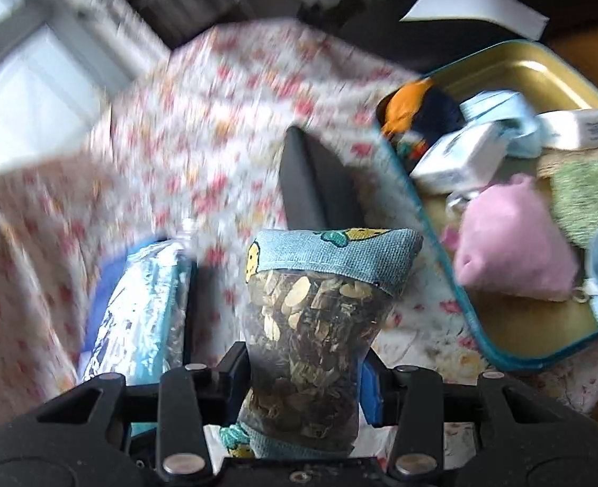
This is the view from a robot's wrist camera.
<question>When you look at this picture and think about how far things are from the camera, which would you say is nearer, the sachet at [313, 329] or the pink pouch at [511, 244]?</question>
<answer>the sachet</answer>
<question>Range to the teal-rimmed gold tin at [520, 59]? [mm]</question>
<answer>324 millimetres</answer>
<question>Estimate the real-world distance between the teal-rimmed gold tin at [520, 59] and the pink pouch at [511, 244]. [mm]</question>
<answer>245 millimetres</answer>
